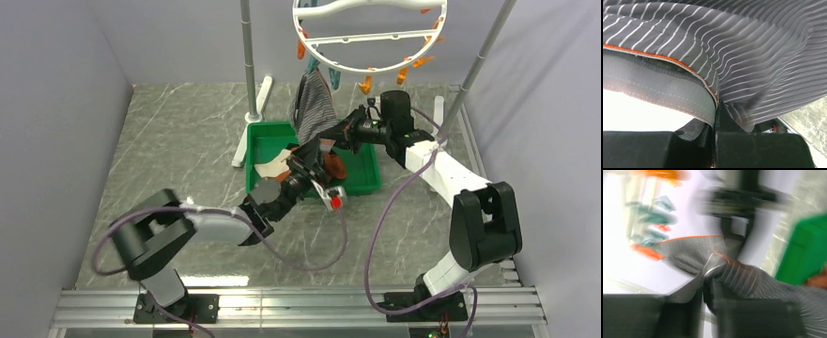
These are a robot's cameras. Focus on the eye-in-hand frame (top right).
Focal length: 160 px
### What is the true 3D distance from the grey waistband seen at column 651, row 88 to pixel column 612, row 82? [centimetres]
2.0

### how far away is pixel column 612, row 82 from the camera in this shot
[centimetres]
8.5

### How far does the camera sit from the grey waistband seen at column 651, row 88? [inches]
3.5

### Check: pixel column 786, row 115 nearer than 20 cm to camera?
No

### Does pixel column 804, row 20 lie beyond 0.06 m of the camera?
Yes

